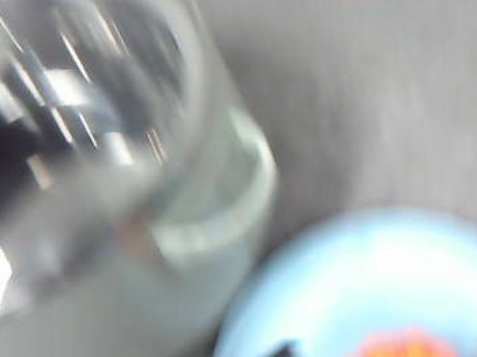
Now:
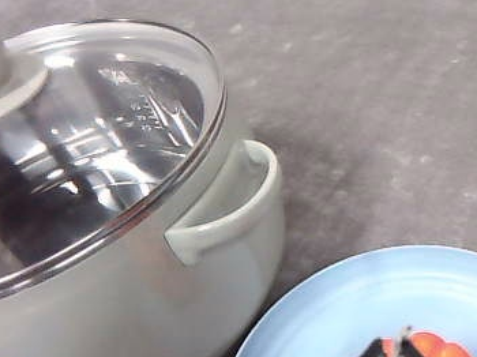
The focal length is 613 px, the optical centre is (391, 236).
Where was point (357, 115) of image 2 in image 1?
[344, 34]
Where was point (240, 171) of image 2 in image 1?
[231, 159]
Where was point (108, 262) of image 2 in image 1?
[97, 280]
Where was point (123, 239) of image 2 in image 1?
[112, 255]
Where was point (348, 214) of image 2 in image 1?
[334, 162]
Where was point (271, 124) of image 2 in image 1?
[248, 36]
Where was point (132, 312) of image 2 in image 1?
[123, 317]
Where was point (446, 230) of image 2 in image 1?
[437, 192]
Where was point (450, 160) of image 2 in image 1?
[444, 104]
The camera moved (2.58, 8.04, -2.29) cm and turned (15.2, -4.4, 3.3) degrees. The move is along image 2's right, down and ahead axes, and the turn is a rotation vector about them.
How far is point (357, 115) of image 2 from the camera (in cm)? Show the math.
Match in image 1: (344, 34)
Lens distortion: small
With the camera's turn undone = (344, 34) rotated by (-15.2, 4.4, -3.3) degrees = (386, 205)
Disparity in y = 205 - 115 = 90 px
Pixels from centre = 205 - 236 = -31 px
Depth = (focal length × move down - pixels from centre × move ahead) / disparity = (613 × 8.04 - (-31) × (-2.29)) / 90 = (4928.52 - 70.99) / 90 = 4857.53 / 90 = 54.0 cm
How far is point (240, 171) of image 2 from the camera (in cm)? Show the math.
Match in image 1: (231, 159)
Lens distortion: small
With the camera's turn undone = (231, 159) rotated by (-15.2, 4.4, -3.3) degrees = (281, 330)
Disparity in y = 330 - 171 = 159 px
Pixels from centre = 330 - 236 = 94 px
Depth = (focal length × move down - pixels from centre × move ahead) / disparity = (613 × 8.04 - 94 × (-2.29)) / 159 = (4928.52 - (-215.26)) / 159 = 5143.78 / 159 = 32.4 cm
